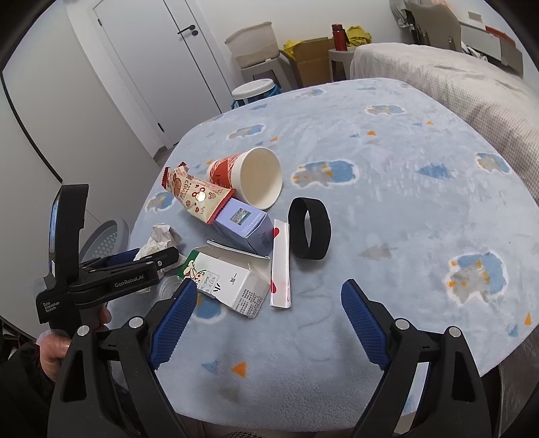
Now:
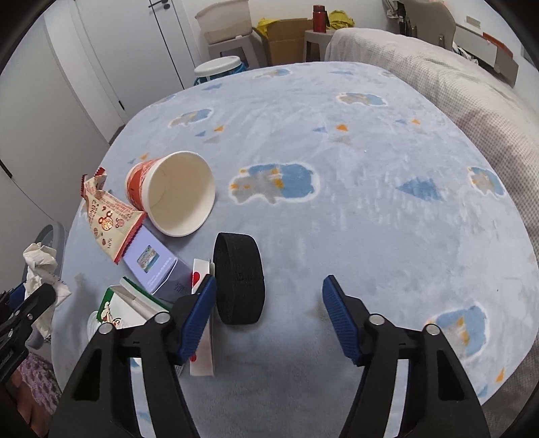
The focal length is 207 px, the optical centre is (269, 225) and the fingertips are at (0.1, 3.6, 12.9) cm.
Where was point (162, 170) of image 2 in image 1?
[249, 159]
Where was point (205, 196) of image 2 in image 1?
[276, 183]
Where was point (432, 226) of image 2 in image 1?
[445, 196]
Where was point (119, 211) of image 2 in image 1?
[211, 188]
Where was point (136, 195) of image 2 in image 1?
[224, 178]
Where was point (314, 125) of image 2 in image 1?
[350, 133]
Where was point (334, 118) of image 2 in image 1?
[365, 127]
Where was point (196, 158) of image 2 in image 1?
[270, 153]
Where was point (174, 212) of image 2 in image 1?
[252, 193]
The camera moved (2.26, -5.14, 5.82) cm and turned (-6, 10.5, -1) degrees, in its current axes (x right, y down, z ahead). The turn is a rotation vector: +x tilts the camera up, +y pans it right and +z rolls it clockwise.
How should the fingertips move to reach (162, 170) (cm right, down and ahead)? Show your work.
In image 1: (249, 159)
Lens distortion: too large to triangulate
Depth ≈ 13.5 cm
Right of the camera ≈ -8.0 cm
Down from the camera ≈ -4.1 cm
Offset = (right, down, depth) - fingertips = (-8.0, -4.1, 13.5) - (0.1, 3.6, 12.9) = (-8.1, -7.7, 0.6) cm
Between the fingers? no
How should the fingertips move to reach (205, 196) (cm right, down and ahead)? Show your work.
In image 1: (276, 183)
Lens distortion: small
With the camera's turn undone = (276, 183) rotated by (6, -10.5, 1) degrees = (238, 159)
Parallax in y = 159 - 196 = -37 px
Pixels from centre = 159 - 225 = -66 px
Depth = (focal length × move down - pixels from centre × move ahead) / parallax = (207 × (-5.14) - (-66) × 5.82) / (-37) = (-1063.98 - (-384.12)) / (-37) = -679.86 / (-37) = 18.4 cm
Right of the camera ≈ -5.9 cm
Down from the camera ≈ -2.7 cm
Offset = (right, down, depth) - fingertips = (-5.9, -2.7, 18.4) - (0.1, 3.6, 12.9) = (-6.0, -6.3, 5.5) cm
Between the fingers? no
